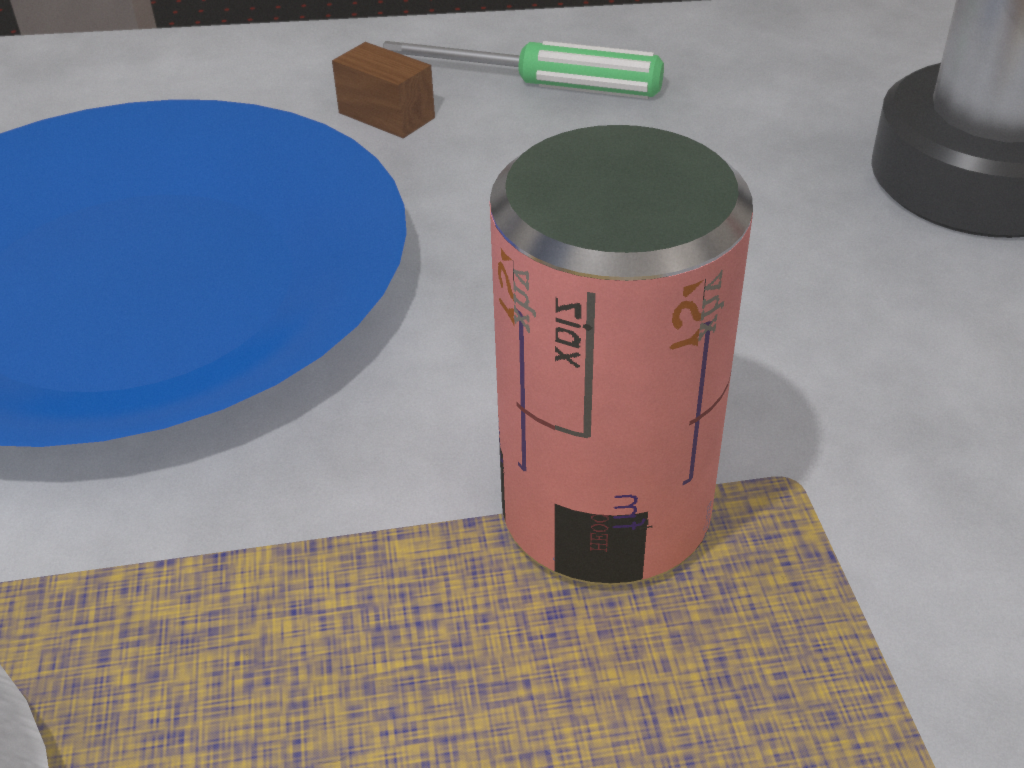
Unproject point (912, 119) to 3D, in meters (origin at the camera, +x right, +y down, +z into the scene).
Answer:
(0.164, -0.108, 0.489)

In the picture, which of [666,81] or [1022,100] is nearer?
[1022,100]

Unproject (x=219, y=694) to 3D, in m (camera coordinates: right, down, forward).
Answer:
(-0.082, 0.087, 0.333)

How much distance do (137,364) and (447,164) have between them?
17.5 cm

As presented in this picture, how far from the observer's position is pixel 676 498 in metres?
0.334

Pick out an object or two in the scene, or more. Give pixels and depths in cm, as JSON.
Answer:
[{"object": "screwdriver", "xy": [564, 66], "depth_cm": 57.1}, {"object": "plate", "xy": [178, 261], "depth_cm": 47.9}]

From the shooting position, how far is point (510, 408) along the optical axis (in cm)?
32.8

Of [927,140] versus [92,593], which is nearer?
[92,593]

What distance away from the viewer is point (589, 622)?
34.8 cm

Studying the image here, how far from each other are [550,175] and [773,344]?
0.168 metres

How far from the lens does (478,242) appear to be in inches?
19.35

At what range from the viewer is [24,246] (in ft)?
1.605

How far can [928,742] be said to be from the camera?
318 mm

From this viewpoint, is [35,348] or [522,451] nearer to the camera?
[522,451]

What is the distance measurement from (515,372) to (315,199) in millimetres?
212

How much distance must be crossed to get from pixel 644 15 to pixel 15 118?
326mm

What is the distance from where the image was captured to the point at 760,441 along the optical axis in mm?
403

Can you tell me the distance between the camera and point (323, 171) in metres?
0.504
